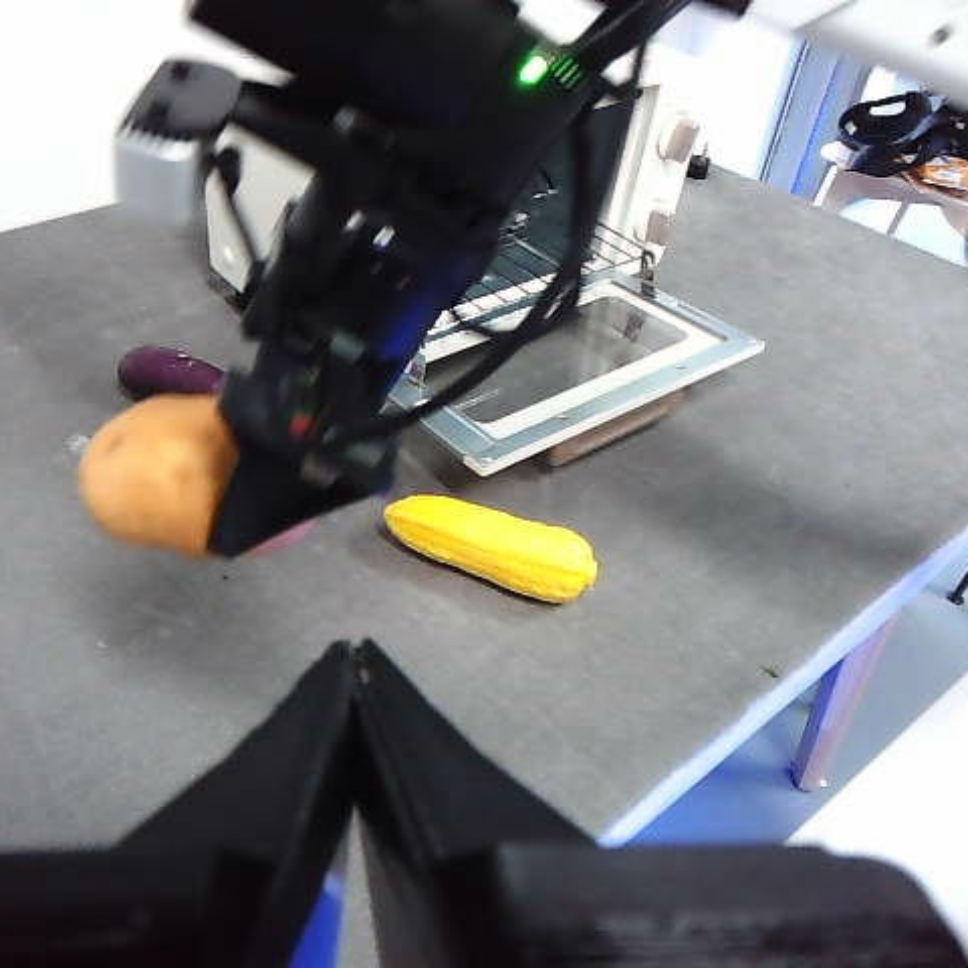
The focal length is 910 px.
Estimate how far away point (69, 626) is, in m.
0.54
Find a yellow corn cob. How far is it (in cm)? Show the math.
Position in the image: (535, 559)
Edge pixels: (384, 518), (596, 575)
Span in the image = sqrt((596 - 384)^2 + (575 - 518)^2) = 220 px
Physical span ≈ 13.4 cm
Depth = focal length * physical span / span in the image = 910 * 13.4 / 220 = 55.4 cm
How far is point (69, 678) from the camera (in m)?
0.51
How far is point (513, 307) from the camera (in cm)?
75.3
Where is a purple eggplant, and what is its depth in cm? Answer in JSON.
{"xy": [150, 372], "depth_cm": 67.5}
